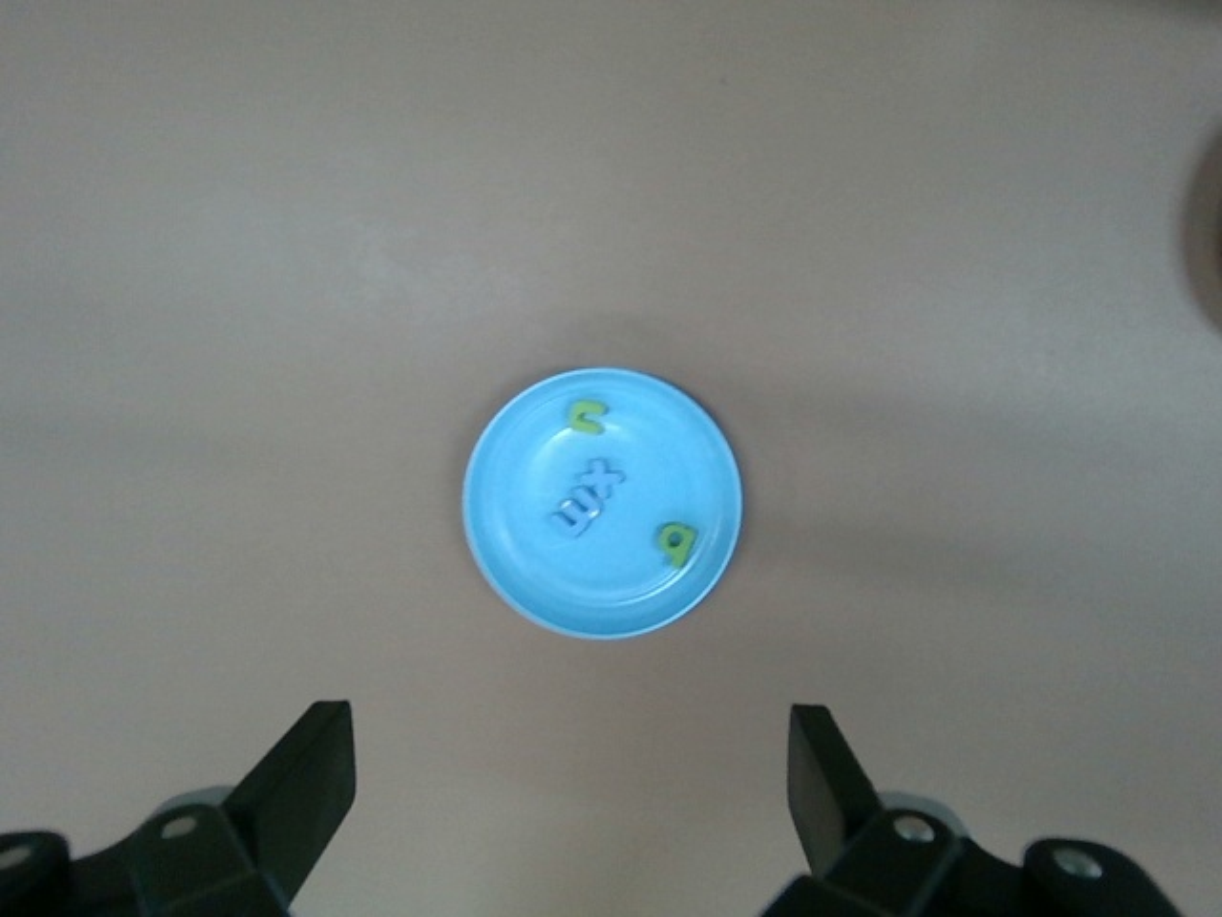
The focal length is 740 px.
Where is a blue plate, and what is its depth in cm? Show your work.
Location: (604, 488)
Edges: (464, 503), (741, 503)
Apparent size = 741 - 464 = 277 px
Real size: about 19.9 cm
Distance = focal length * real size / apparent size = 740 * 19.9 / 277 = 53.2 cm
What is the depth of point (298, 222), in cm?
52.8
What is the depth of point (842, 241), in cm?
52.2
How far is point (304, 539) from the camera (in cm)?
56.8
